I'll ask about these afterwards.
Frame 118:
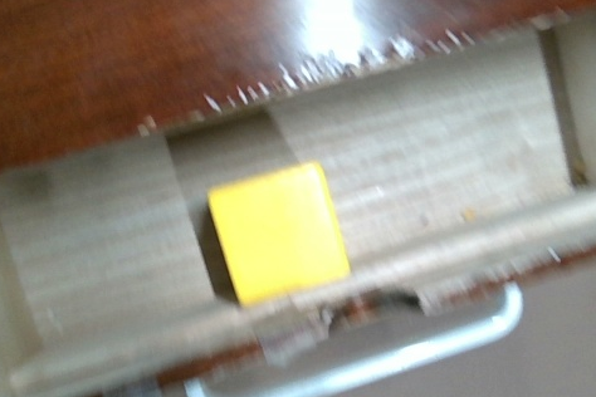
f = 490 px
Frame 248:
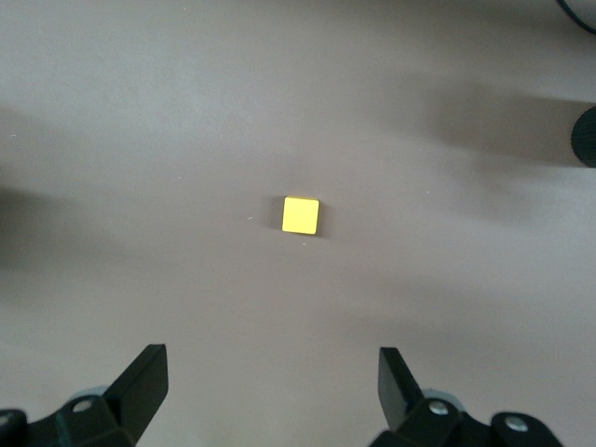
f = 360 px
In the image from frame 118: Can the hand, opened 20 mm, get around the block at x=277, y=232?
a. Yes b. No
b

